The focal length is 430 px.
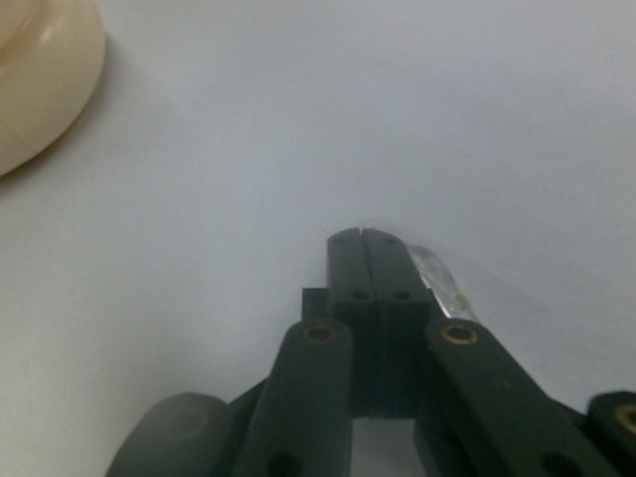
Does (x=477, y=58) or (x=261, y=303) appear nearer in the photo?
(x=261, y=303)

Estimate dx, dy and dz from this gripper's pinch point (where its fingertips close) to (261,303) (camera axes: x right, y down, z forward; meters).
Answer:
(-0.025, 0.011, 0.001)

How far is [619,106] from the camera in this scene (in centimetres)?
12.9

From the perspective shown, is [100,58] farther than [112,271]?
Yes

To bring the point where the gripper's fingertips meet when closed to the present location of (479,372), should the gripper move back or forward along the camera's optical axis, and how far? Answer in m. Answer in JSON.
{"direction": "back", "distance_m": 0.051}

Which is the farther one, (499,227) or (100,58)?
(100,58)

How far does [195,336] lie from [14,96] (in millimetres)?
86

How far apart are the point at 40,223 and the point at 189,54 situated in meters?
0.078

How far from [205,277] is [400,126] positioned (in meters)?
0.074

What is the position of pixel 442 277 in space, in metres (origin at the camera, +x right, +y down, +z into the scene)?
(0.030, 0.009, 0.105)

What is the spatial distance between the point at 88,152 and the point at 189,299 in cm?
6.7

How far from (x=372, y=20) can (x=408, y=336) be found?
12.6 centimetres

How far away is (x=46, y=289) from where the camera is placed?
12.2 cm

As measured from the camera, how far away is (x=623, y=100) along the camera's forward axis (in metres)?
0.130

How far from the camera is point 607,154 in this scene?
122 mm

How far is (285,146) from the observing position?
136mm

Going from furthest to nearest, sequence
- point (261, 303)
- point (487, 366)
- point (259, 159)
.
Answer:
point (259, 159) > point (261, 303) > point (487, 366)

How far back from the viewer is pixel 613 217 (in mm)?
114

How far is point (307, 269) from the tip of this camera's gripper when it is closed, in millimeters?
14

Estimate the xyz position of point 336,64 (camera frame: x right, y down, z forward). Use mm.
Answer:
(7, -60, 149)

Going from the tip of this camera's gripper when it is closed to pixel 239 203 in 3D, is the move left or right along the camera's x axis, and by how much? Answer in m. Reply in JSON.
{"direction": "left", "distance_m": 0.033}

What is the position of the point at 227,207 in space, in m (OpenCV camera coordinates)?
(-0.027, -0.009, 0.128)

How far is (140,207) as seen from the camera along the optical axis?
0.431 ft

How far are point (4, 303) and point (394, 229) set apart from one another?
4.37 inches

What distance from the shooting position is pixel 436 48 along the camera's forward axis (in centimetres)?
14.8

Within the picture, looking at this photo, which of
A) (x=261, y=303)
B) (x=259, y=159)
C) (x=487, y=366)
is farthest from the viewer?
(x=259, y=159)

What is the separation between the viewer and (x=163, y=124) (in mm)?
145
